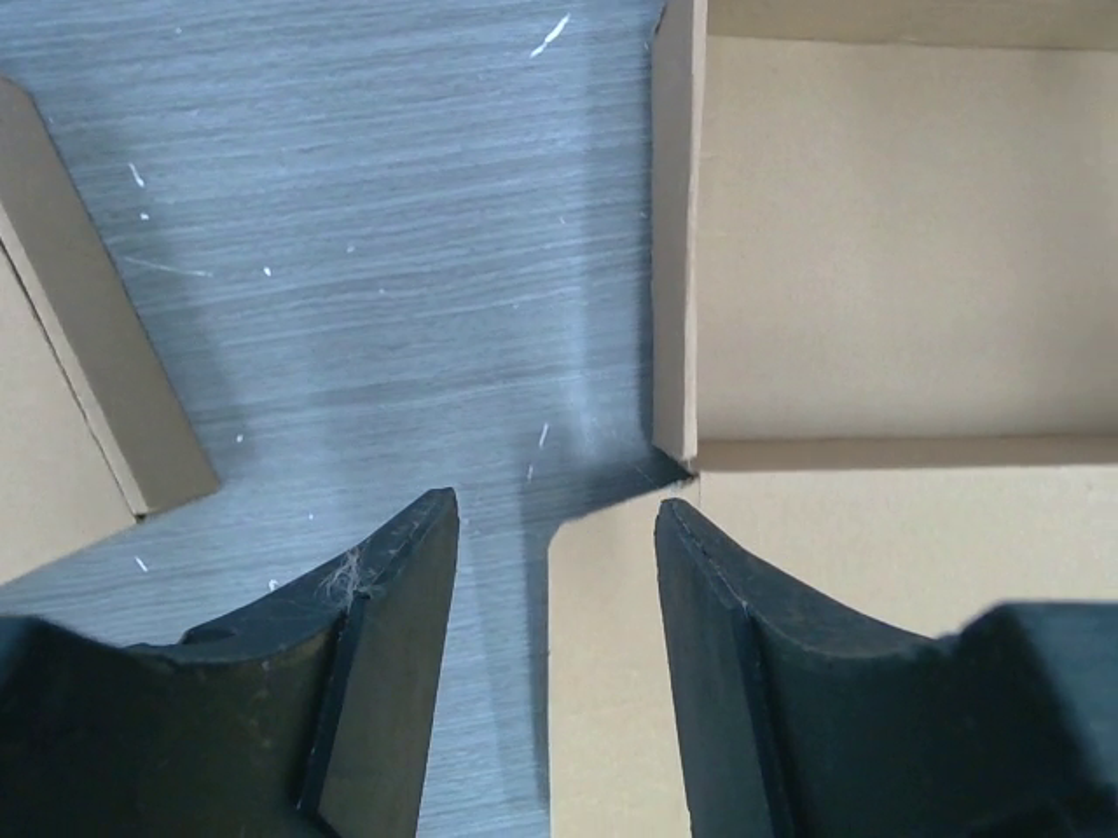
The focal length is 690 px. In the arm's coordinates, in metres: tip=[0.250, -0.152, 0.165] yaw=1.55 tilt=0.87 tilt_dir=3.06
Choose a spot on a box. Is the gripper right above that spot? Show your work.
Box: pixel (98, 446)
Where the gripper would land: (525, 454)
Error right in the image ≈ -0.148 m
Error up in the image ≈ 0.005 m
Image right, in the arm's axes = (cos(yaw), sin(yaw)) = (cos(1.55), sin(1.55)) = (0.021, 1.000)
Image up, in the arm's axes = (-sin(yaw), cos(yaw)) = (-1.000, 0.021)
Move = error right × image right + error up × image up = -0.148 × (0.021, 1.000) + 0.005 × (-1.000, 0.021) = (-0.008, -0.148) m
Target = tip + move = (0.250, -0.152) + (-0.008, -0.148) = (0.242, -0.300) m
Length of the move = √((-0.008)² + (-0.148)²) = 0.148 m
Lined up (within 0.02 m)? 0.148 ≥ 0.02, so no
